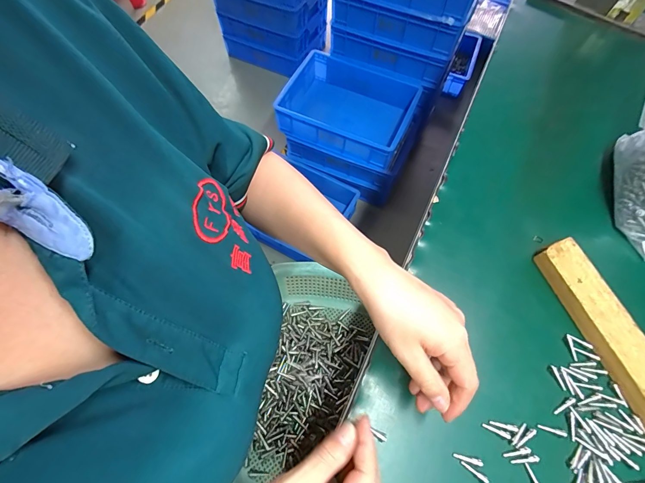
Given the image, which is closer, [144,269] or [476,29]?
[144,269]

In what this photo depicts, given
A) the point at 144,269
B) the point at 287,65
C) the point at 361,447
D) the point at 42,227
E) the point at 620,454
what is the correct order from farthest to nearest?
the point at 287,65
the point at 620,454
the point at 361,447
the point at 144,269
the point at 42,227

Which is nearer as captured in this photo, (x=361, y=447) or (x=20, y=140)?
(x=20, y=140)

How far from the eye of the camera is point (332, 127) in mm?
1023

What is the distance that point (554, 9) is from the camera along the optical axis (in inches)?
22.71

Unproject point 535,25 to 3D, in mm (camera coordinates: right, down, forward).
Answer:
(351, -358, 558)

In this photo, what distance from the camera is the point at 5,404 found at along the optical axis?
0.422 feet

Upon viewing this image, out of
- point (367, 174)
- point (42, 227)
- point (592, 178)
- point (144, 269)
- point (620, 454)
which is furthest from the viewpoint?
point (367, 174)

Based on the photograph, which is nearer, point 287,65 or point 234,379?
point 234,379

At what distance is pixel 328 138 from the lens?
1.07 meters

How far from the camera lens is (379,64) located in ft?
3.66

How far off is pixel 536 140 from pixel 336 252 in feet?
1.21

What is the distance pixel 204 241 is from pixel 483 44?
1750 mm

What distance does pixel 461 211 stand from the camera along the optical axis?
0.40m

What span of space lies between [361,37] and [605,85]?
30.40 inches

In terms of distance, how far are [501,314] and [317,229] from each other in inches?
8.83

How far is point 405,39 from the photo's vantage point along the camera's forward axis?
1.02 m

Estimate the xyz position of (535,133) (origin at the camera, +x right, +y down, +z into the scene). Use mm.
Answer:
(296, -151, 469)

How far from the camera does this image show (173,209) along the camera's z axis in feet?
0.66

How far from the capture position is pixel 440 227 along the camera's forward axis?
0.40m

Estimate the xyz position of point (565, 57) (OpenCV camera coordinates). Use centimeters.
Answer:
(38.2, -28.9, 53.1)

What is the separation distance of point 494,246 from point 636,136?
22.1 centimetres

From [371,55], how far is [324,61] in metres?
0.17
